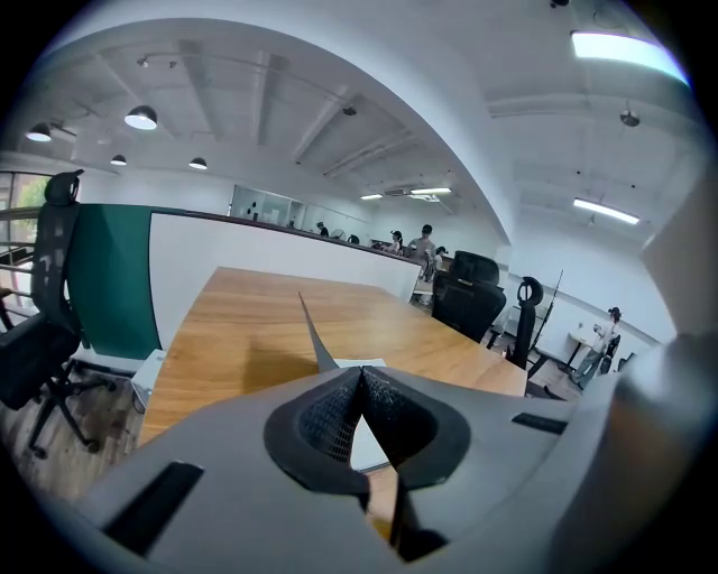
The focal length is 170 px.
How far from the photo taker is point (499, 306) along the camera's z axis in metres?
0.85

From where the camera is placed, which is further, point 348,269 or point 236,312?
point 348,269

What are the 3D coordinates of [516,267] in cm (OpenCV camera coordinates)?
(383.7, -46.1, 323.3)

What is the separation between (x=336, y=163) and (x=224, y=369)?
6501 mm

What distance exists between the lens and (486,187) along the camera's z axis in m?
1.81

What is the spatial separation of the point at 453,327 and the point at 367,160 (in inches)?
199.91

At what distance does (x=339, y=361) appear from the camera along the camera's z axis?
0.34 m

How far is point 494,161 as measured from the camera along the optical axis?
1791 millimetres

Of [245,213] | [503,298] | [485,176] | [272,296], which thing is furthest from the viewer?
[245,213]

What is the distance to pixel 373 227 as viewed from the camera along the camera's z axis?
6703 mm

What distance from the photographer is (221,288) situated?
497mm

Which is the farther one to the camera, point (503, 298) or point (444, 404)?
point (503, 298)

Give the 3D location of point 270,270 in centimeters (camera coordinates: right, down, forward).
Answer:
(-45.3, -8.2, 83.0)

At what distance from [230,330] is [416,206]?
6.18 m

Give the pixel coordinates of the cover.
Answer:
(314, 338)

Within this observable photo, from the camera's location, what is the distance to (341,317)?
0.57 meters

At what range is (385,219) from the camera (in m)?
6.27

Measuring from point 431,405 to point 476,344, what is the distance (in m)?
0.80
